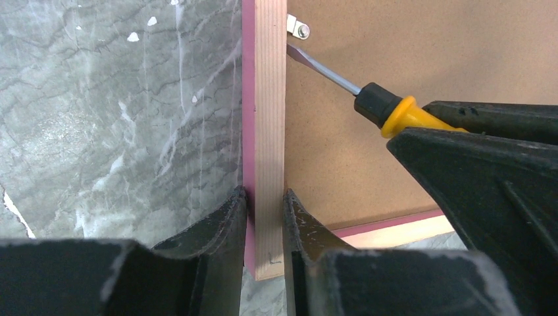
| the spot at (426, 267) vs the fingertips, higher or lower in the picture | lower |
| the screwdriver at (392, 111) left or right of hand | right |
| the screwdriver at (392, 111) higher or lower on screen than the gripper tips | higher |
